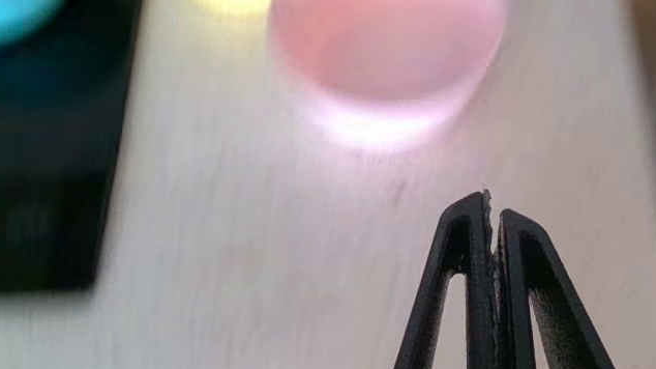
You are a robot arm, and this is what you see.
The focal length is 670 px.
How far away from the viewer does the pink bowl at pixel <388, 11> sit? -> 16.0 inches.
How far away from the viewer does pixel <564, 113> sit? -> 14.0 inches.
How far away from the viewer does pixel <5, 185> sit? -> 15.3 inches.
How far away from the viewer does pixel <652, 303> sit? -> 11.7 inches.
